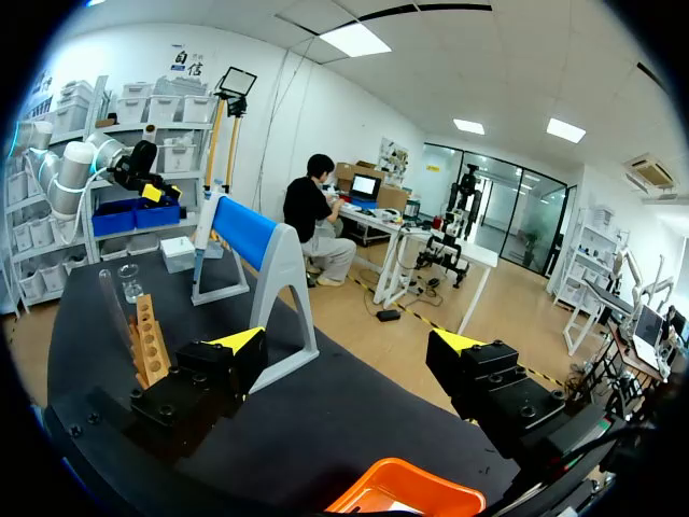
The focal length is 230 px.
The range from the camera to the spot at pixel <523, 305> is 2.39 meters.
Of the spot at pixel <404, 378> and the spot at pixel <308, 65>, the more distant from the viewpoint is the spot at pixel <308, 65>.
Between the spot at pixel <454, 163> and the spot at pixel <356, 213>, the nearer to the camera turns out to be the spot at pixel <356, 213>.
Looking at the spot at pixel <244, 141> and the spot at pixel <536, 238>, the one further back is the spot at pixel <536, 238>.
